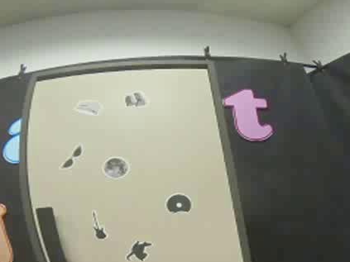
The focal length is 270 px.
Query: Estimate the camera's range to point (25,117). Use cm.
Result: 51.0 cm
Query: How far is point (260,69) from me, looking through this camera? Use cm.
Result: 138.8 cm
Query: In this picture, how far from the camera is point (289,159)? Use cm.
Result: 121.4 cm
